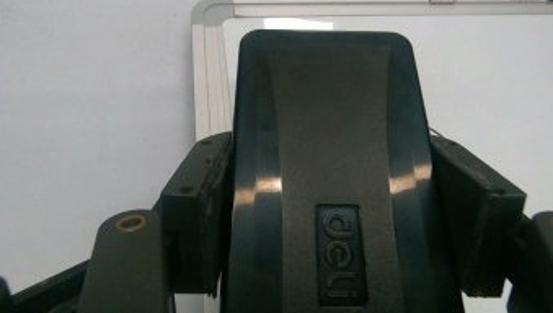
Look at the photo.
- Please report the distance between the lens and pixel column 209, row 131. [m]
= 0.165
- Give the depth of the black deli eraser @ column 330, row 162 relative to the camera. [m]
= 0.082
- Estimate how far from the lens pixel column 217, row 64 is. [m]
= 0.186
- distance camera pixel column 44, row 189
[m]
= 0.155
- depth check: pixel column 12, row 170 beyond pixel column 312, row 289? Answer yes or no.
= yes
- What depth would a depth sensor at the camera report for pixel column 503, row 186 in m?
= 0.066
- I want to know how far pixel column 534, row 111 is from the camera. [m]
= 0.194
